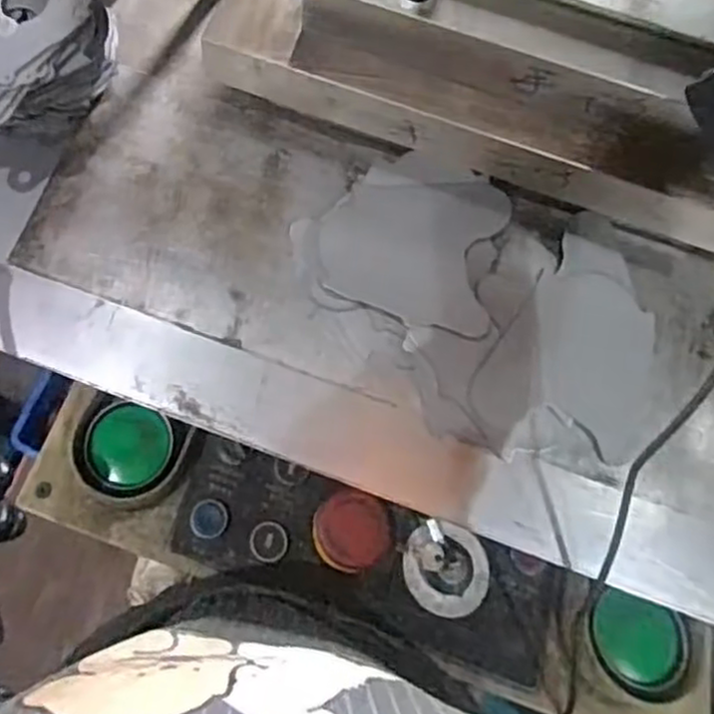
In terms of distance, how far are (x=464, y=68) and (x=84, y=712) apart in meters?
0.382

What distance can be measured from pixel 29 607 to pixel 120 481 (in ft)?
2.861

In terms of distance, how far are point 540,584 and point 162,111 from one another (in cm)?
50.7

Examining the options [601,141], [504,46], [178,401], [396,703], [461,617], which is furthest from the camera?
[461,617]

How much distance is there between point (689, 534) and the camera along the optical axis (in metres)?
0.569

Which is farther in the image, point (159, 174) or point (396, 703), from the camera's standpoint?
point (159, 174)

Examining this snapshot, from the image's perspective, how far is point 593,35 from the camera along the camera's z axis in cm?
41.5

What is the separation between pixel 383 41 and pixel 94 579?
119.8 cm

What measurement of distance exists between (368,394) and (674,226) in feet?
0.806

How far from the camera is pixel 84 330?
535mm

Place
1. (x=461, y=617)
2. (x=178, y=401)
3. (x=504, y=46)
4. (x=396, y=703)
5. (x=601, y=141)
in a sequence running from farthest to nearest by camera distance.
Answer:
(x=461, y=617)
(x=178, y=401)
(x=601, y=141)
(x=504, y=46)
(x=396, y=703)

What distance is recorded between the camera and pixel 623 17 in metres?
0.413

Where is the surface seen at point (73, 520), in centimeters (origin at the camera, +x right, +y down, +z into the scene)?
(-23.5, 12.8, 59.1)

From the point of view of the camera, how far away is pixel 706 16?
41.3cm

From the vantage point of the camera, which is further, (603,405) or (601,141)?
(603,405)

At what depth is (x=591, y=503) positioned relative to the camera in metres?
0.570

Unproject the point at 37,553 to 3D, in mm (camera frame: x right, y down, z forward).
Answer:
(-580, 342, 1303)

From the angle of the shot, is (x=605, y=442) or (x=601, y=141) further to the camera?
(x=605, y=442)

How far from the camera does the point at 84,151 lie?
0.564 m

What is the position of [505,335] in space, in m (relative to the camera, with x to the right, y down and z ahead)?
(0.109, -0.022, 0.556)

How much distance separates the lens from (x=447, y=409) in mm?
548

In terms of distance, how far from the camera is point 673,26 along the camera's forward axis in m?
0.411

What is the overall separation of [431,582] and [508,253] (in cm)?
26.9
